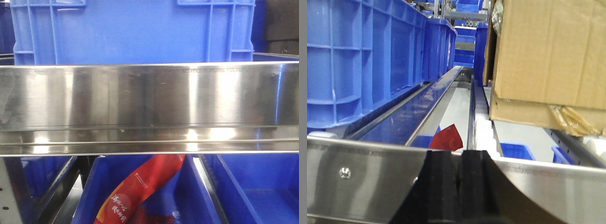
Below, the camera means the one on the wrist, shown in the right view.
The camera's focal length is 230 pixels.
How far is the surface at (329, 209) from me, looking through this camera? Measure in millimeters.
181

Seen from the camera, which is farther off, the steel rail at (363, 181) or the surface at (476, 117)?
surface at (476, 117)

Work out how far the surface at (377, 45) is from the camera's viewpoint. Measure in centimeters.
30.8

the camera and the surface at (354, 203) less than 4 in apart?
No.

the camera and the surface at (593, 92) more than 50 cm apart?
No.

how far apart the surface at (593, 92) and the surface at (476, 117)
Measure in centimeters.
15.7

